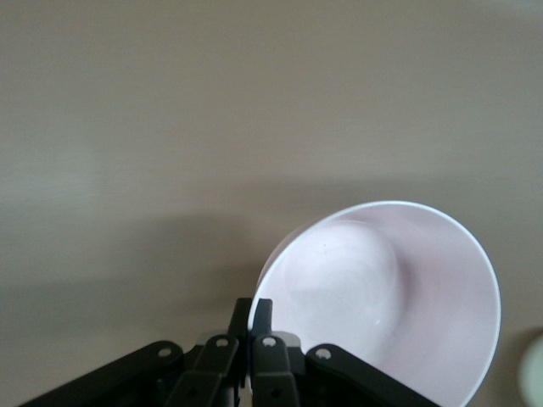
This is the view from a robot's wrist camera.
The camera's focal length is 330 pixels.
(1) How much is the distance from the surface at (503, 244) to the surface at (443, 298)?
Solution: 20.5 cm
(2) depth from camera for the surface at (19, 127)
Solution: 23.6 cm
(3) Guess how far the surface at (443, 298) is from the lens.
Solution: 17.7 cm
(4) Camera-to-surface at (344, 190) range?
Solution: 29.0 cm
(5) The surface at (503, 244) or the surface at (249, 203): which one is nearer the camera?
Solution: The surface at (249, 203)
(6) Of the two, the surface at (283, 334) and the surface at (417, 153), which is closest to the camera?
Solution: The surface at (283, 334)
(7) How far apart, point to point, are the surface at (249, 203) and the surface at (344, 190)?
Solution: 8.5 cm
